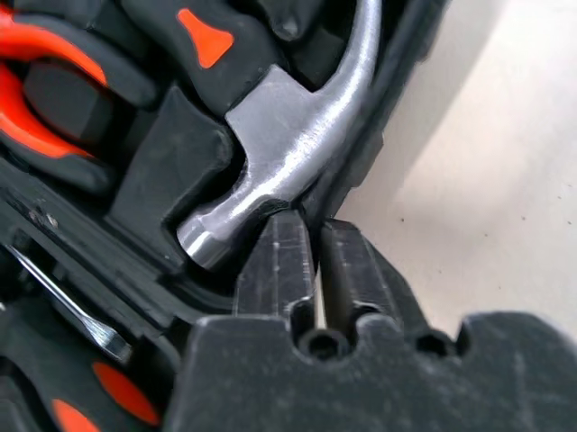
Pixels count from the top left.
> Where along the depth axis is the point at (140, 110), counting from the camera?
About 13.5 centimetres
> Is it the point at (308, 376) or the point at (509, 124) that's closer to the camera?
The point at (308, 376)
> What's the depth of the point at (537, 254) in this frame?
About 11.5 centimetres
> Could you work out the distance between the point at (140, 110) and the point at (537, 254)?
About 14.8 centimetres
